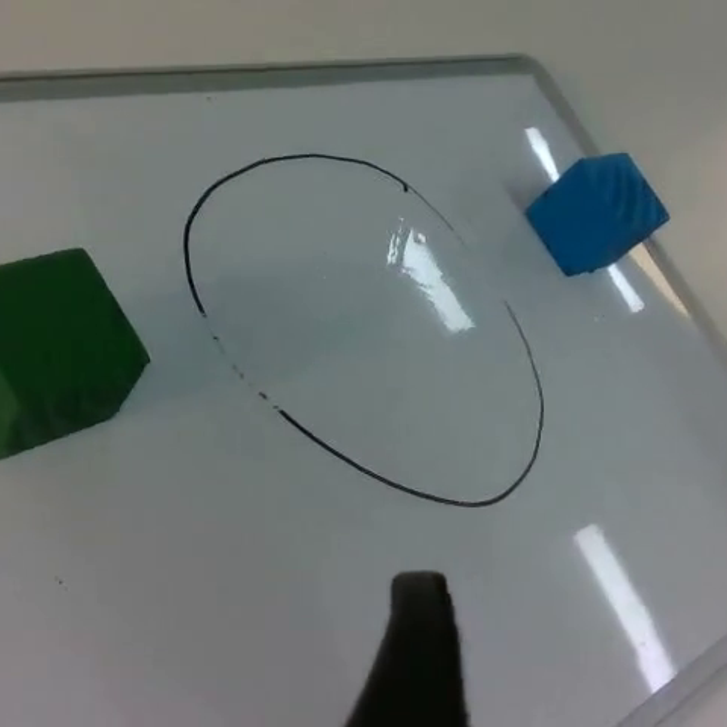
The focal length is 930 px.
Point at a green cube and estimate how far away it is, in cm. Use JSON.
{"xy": [43, 356], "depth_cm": 30.5}
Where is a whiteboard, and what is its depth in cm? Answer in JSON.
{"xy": [180, 564], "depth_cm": 35.0}
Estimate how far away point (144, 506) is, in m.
0.354
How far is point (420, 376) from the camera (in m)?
0.455
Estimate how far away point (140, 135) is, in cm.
44.5
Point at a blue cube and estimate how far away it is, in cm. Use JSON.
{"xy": [602, 208], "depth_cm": 52.2}
